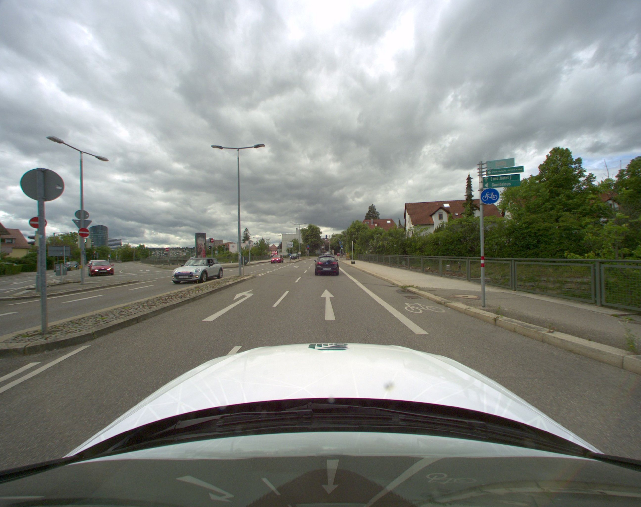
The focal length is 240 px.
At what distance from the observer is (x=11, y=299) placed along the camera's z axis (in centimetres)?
958

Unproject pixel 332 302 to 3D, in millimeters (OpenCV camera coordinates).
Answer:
(223, 1537, 7482)

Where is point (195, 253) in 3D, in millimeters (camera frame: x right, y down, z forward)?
(-18875, 239, 34861)

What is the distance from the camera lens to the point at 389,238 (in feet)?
131

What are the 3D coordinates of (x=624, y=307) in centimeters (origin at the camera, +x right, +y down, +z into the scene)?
(686, 125, 549)

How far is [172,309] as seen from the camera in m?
6.72

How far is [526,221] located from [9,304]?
40302 mm

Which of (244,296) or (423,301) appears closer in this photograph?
(423,301)

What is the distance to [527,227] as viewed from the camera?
27.9m

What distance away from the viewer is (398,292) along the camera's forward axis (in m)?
9.29

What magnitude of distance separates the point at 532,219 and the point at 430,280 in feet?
80.9

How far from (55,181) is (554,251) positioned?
37279 mm

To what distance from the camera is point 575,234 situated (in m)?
25.1

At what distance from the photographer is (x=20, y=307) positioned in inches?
315

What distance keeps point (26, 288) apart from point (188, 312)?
16.4 m

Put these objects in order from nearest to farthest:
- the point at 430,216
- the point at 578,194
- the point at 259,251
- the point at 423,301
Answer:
the point at 423,301 < the point at 578,194 < the point at 430,216 < the point at 259,251

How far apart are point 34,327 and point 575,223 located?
3761 centimetres

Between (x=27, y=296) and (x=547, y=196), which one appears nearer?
(x=27, y=296)

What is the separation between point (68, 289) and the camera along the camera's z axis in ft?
41.0

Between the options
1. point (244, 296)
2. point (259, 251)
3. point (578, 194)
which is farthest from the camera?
point (259, 251)

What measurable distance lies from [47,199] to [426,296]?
975 cm

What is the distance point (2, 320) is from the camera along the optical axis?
623cm
